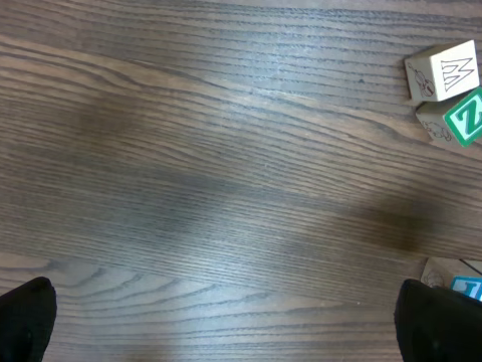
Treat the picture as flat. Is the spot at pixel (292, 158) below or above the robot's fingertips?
The spot at pixel (292, 158) appears above the robot's fingertips in the picture.
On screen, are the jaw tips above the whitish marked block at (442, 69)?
No.
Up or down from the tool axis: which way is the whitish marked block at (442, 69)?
You'd move up.
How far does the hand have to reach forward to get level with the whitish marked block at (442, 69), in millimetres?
About 146 millimetres along the axis.
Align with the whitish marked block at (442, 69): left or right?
Confirmed: right.
